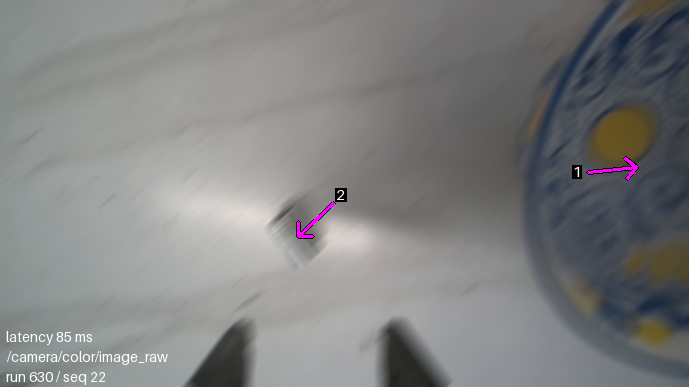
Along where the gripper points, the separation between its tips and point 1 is 0.045 metres.
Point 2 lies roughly 0.051 metres from the fingertips.
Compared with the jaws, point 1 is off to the right.
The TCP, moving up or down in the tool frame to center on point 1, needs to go 0.039 metres up.
